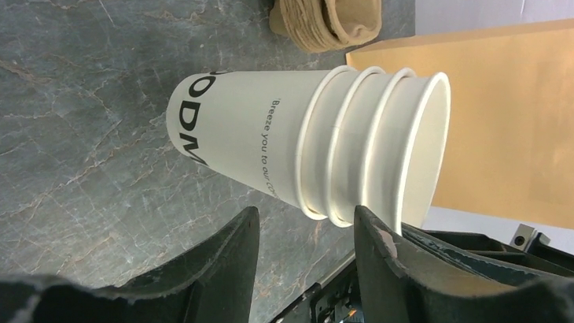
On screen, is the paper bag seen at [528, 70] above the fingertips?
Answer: Yes
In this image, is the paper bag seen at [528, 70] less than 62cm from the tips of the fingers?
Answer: Yes
